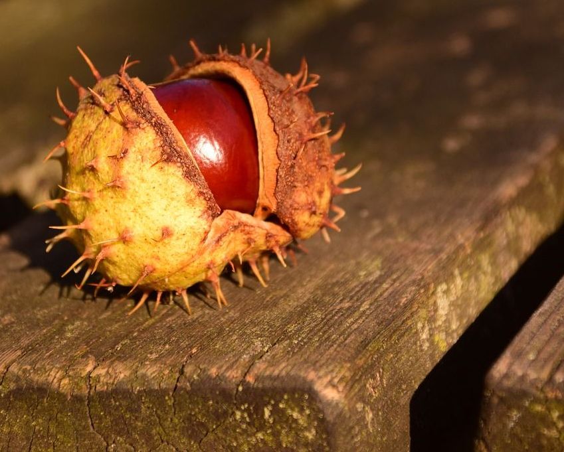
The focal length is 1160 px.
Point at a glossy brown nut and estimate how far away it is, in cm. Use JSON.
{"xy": [216, 137], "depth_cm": 22.0}
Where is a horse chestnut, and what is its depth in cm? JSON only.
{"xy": [194, 174], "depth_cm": 21.4}
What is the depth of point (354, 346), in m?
0.20
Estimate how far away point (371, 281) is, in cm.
22.6
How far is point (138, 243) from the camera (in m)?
0.21
